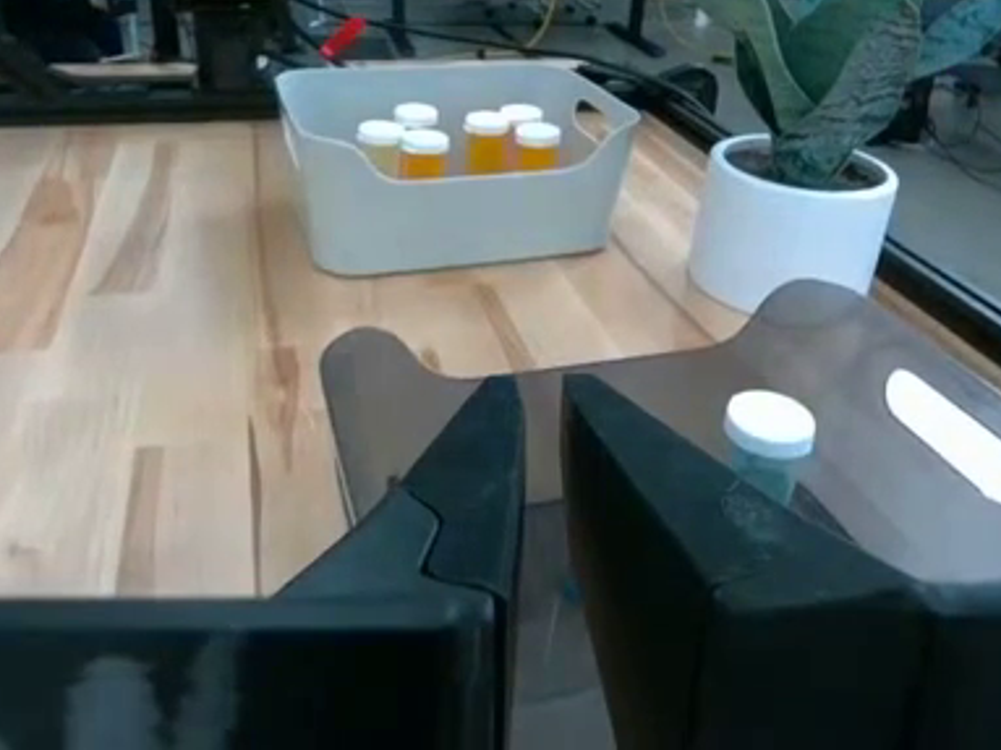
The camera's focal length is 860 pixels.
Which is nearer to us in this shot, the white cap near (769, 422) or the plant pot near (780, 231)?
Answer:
white cap
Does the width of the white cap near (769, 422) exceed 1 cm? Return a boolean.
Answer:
true
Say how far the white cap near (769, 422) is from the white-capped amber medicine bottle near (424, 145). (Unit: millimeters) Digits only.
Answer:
278
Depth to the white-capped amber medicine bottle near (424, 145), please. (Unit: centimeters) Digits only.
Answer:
48.1
